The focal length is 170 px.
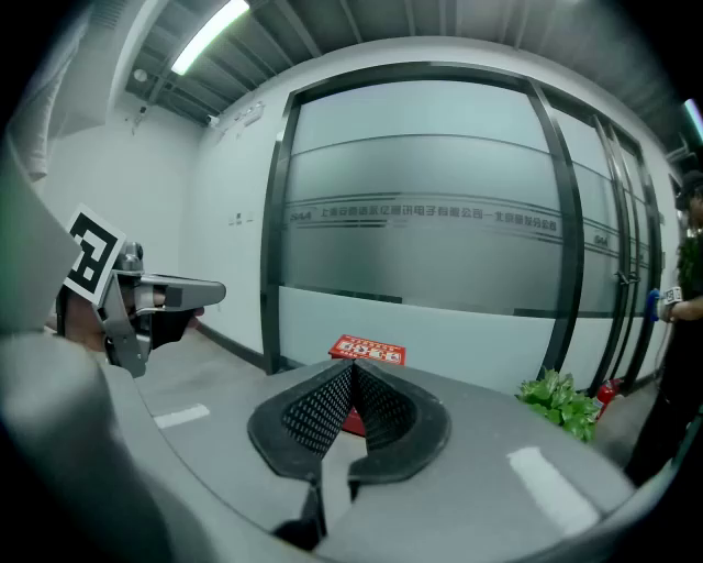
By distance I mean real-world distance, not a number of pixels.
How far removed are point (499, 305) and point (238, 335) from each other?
1.999m

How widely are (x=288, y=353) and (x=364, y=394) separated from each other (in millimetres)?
1346

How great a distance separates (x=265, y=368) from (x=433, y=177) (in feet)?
6.053

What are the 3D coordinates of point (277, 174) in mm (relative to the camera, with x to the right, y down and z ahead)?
(-531, -728, 1039)

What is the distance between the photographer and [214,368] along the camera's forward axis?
1097 millimetres

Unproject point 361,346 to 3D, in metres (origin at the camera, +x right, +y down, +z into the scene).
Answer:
(0.058, 0.363, 0.789)

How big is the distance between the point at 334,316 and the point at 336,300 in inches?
4.17

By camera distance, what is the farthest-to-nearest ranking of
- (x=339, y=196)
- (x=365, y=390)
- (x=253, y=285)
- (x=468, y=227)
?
(x=253, y=285)
(x=339, y=196)
(x=468, y=227)
(x=365, y=390)

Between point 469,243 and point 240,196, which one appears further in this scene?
point 240,196

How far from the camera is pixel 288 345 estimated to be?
1.199 metres

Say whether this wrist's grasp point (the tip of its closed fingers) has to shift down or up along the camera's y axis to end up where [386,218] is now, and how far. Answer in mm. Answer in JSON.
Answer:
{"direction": "up", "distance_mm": 374}

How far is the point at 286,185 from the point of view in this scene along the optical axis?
1.112m

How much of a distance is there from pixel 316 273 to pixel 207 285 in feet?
3.013

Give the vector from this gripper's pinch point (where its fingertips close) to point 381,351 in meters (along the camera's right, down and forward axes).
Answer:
(0.160, 0.323, 0.653)

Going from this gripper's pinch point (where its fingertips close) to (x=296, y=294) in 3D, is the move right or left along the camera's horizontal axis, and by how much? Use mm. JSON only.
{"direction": "left", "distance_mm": 379}

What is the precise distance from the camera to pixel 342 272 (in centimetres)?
101.2

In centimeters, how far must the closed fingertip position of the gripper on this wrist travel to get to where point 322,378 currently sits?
2.8

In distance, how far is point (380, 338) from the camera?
96.2 centimetres

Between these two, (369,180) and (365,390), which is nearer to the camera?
(365,390)

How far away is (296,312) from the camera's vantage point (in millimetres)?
1148

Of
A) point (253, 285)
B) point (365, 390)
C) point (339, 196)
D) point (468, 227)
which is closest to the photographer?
point (365, 390)

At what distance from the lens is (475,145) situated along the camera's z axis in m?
0.691

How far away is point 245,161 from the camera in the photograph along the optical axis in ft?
3.859

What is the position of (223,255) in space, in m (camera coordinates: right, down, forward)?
(-1.178, -0.175, 1.312)

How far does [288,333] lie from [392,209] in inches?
44.62

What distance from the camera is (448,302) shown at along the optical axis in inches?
32.51

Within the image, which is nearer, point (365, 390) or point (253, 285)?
point (365, 390)
